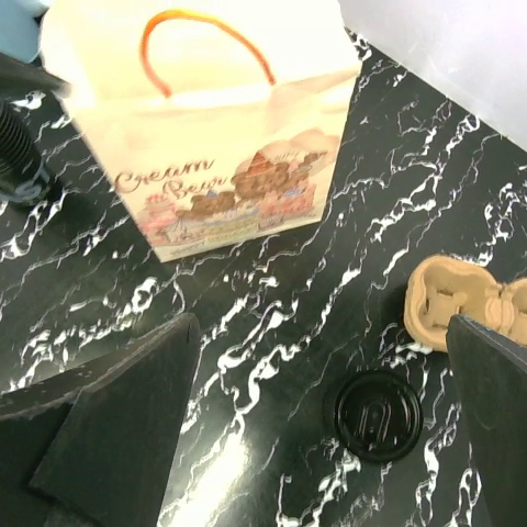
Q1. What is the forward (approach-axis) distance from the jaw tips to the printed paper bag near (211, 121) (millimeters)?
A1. Depth-wise, along the approach, the printed paper bag near (211, 121) lies in front of the fingers by 206 millimeters.

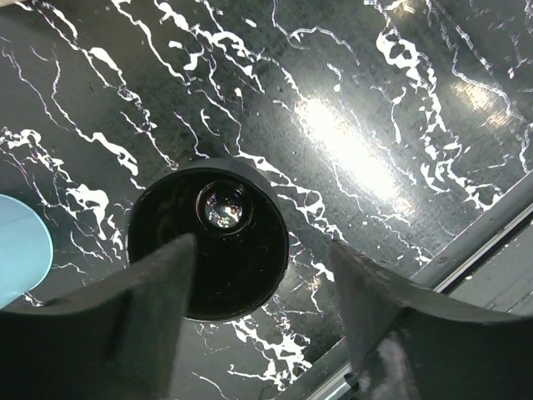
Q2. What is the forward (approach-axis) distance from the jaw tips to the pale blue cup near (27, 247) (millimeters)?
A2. Depth-wise, along the approach, the pale blue cup near (27, 247) lies in front of the fingers by 74 millimeters.

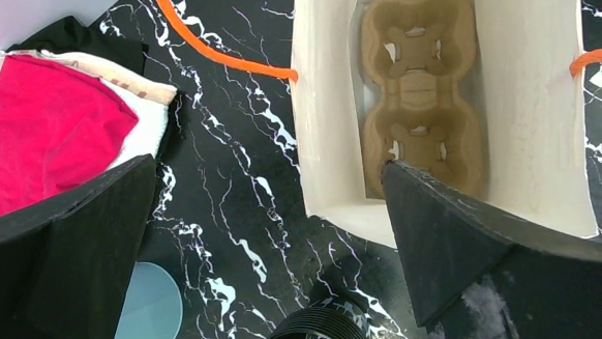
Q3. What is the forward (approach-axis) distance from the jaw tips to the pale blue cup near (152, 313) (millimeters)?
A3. Depth-wise, along the approach, the pale blue cup near (152, 313) lies in front of the fingers by 32 millimeters.

